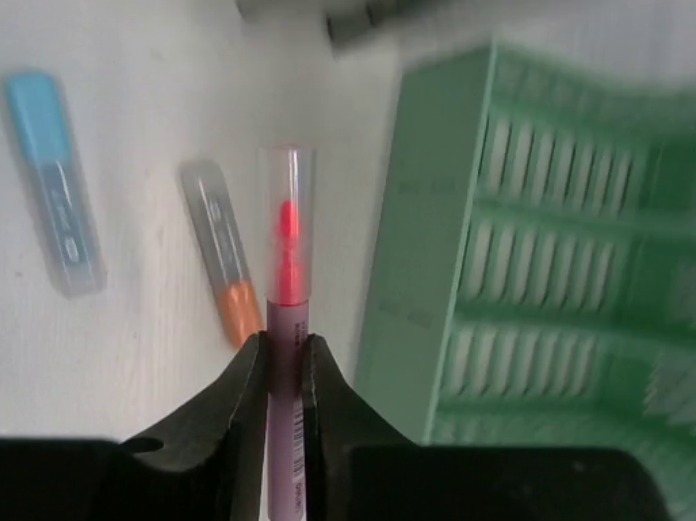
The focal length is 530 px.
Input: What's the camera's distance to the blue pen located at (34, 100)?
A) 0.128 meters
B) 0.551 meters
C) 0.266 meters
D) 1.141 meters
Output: C
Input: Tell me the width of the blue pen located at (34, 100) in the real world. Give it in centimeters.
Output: 2.4 centimeters
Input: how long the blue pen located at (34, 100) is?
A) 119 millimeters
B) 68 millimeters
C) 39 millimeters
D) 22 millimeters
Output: A
